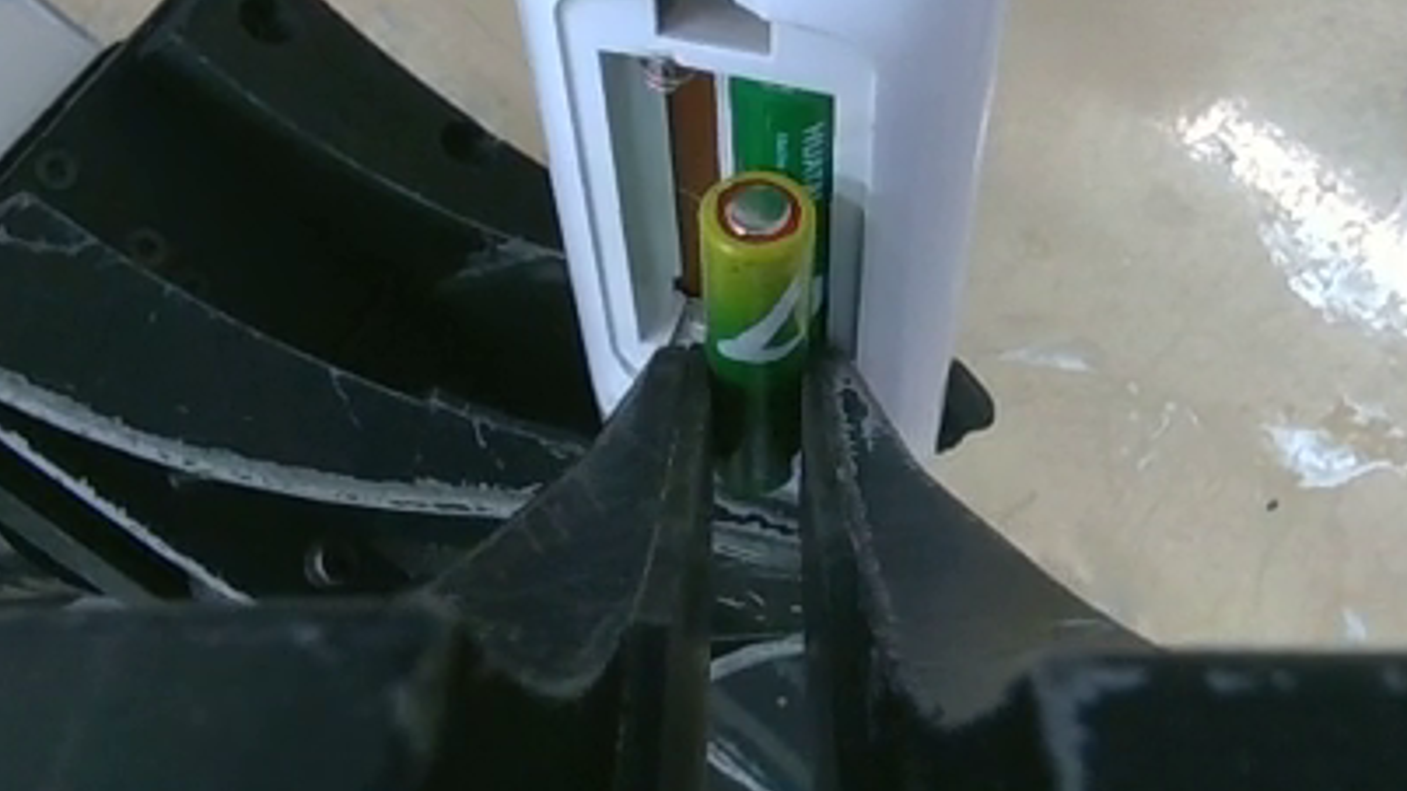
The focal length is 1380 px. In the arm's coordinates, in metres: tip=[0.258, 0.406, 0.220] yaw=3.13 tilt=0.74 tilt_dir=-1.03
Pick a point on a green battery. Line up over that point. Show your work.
Green battery: at (754, 271)
Spot straight below the gripper: (760, 379)
Offset right in the image ≈ 0.008 m
Offset up in the image ≈ 0.018 m
Image right, in the arm's axes = (cos(yaw), sin(yaw)) = (cos(3.13), sin(3.13)) = (-1.000, 0.012)
Image up, in the arm's axes = (-sin(yaw), cos(yaw)) = (-0.012, -1.000)
Move = offset right × image right + offset up × image up = 0.008 × (-1.000, 0.012) + 0.018 × (-0.012, -1.000) = (-0.008, -0.018) m
Target = tip + move = (0.258, 0.406) + (-0.008, -0.018) = (0.250, 0.388) m
Distance to move = √((-0.008)² + (-0.018)²) = 0.01970 m
Already lined up (within 0.02 m)? 0.01970 < 0.02, so yes
